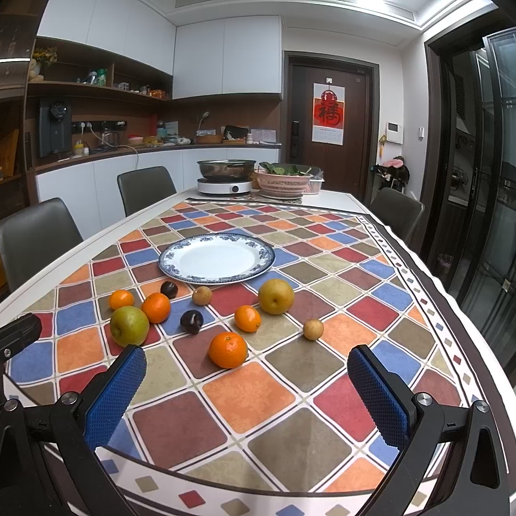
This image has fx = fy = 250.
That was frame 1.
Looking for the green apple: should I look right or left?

left

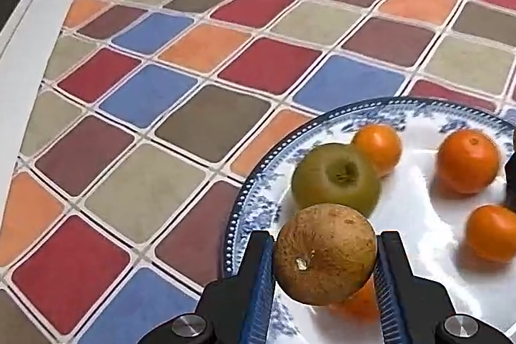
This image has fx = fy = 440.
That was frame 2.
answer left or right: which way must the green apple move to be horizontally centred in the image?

left

